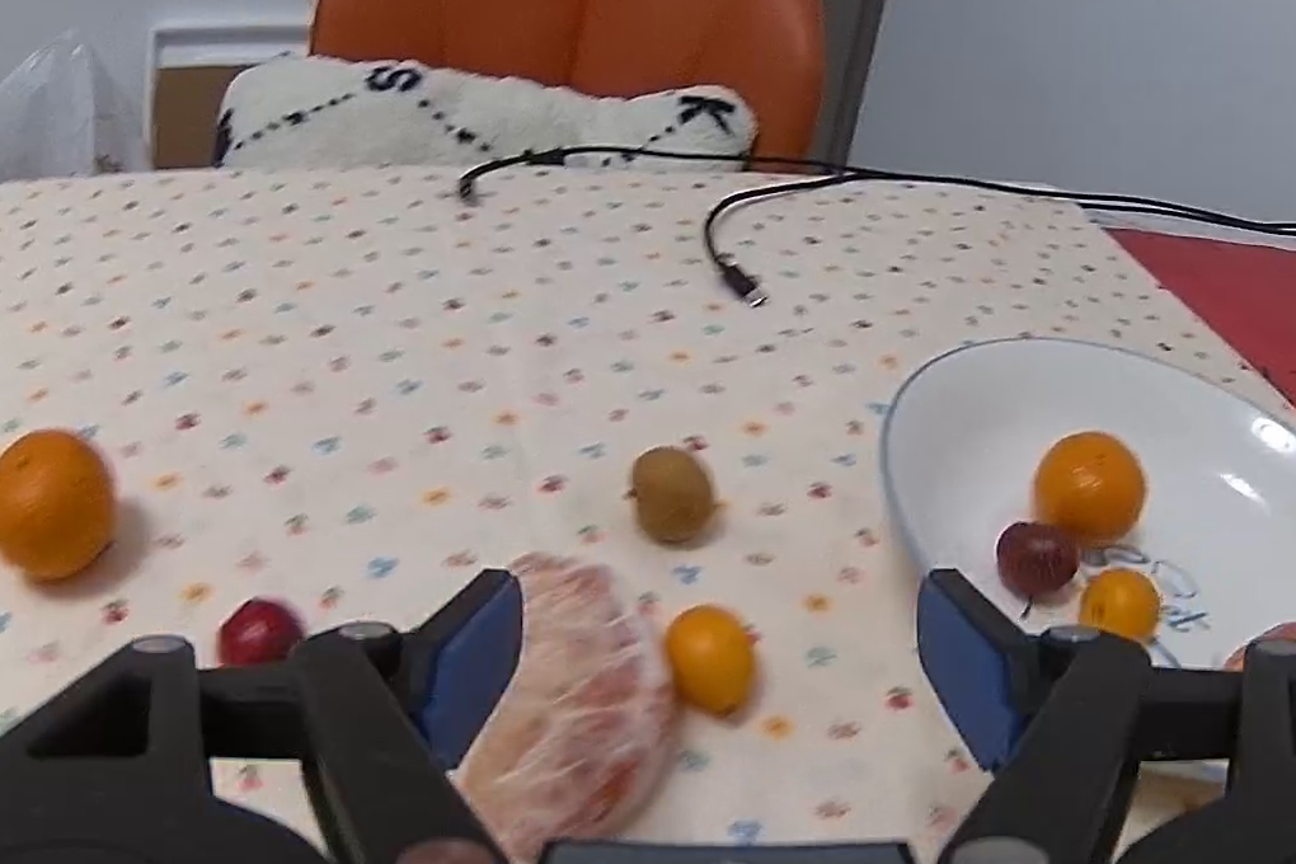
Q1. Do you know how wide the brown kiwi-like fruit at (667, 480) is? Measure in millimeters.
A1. It measures about 23 mm.

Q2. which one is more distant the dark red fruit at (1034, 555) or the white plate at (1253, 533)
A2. It's the white plate.

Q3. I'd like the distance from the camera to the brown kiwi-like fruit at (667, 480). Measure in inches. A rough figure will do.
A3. The depth is 11 in.

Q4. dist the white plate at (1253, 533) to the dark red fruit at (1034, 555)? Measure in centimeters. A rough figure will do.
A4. Straight line: 12 cm.

